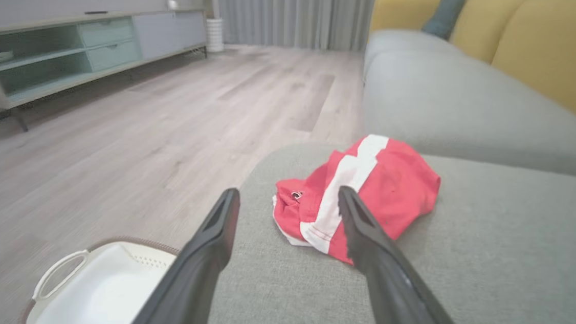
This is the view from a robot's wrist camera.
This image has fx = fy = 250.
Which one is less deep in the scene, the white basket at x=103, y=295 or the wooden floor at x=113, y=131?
The white basket
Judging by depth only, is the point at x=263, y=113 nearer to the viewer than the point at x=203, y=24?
Yes
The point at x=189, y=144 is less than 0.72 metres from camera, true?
No
